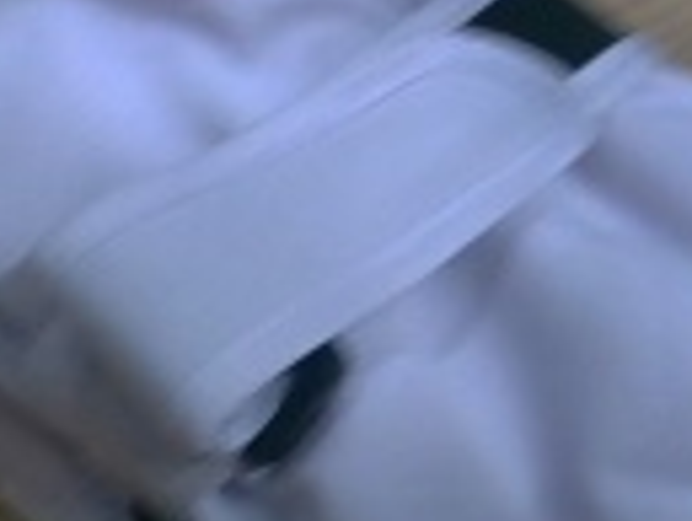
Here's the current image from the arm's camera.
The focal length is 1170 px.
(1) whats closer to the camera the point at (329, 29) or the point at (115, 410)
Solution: The point at (115, 410).
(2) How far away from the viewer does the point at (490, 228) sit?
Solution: Roughly 13 cm.
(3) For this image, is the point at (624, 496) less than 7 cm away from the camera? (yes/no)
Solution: No.
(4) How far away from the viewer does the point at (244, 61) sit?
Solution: Roughly 14 cm.
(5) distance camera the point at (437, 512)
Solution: Roughly 12 cm.
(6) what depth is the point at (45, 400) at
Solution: Roughly 13 cm.
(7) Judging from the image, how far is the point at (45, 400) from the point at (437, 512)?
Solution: Roughly 4 cm.
